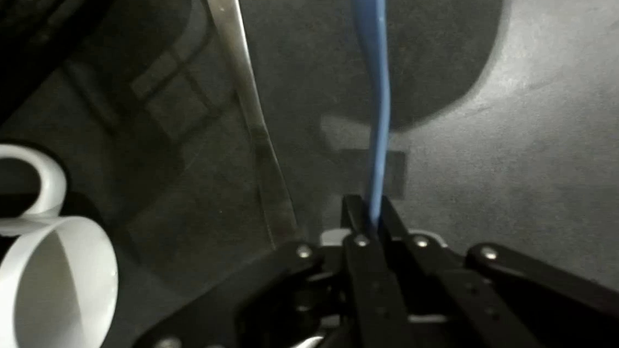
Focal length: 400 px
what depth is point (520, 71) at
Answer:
around 21.2cm
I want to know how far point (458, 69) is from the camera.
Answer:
around 21.5cm
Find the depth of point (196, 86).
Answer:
around 22.8cm
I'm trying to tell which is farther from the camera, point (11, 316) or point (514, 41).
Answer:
point (514, 41)
